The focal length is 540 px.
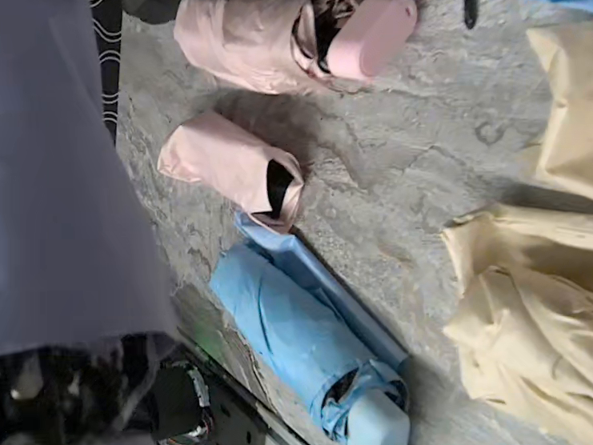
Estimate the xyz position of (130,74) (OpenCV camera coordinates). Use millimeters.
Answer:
(-205, -175, 650)

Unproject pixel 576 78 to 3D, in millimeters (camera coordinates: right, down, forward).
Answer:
(113, -60, 290)

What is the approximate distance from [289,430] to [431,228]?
21.3cm

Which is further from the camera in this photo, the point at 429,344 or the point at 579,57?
the point at 429,344

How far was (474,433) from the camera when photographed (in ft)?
1.23

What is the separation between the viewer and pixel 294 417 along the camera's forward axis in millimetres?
482

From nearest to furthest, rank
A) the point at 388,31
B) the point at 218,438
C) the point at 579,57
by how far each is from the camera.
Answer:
1. the point at 579,57
2. the point at 388,31
3. the point at 218,438

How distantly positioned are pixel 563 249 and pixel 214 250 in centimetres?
30.2

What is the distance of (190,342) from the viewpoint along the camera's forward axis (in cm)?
59.1

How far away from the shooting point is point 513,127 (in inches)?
13.50

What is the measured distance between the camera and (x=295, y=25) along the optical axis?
0.36 metres

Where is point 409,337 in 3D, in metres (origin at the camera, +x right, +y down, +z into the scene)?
(0.065, 0.068, 0.398)

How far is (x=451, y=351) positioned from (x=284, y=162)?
0.15 meters

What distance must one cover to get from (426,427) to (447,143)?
0.17m

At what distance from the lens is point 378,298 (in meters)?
0.41

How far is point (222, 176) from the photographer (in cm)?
44.7

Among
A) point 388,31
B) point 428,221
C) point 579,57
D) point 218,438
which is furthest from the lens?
point 218,438

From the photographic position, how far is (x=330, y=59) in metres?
0.36

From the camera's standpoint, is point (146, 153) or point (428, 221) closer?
point (428, 221)

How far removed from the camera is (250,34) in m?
0.39

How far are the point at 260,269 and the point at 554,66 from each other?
0.744ft

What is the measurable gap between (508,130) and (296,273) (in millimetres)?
178

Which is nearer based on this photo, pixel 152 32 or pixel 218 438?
pixel 218 438
